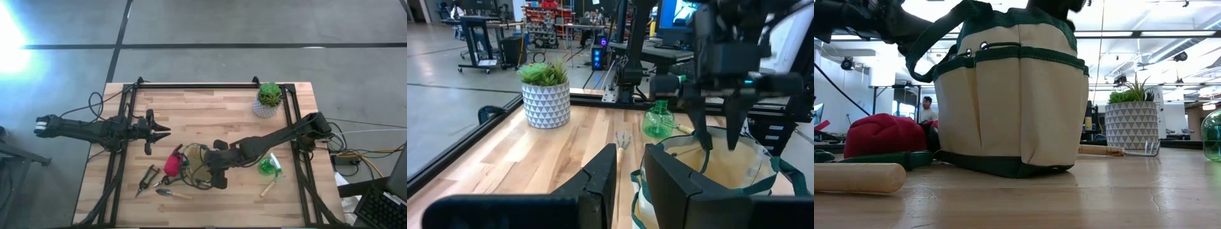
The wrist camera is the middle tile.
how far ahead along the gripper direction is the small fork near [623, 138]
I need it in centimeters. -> Approx. 40.7cm
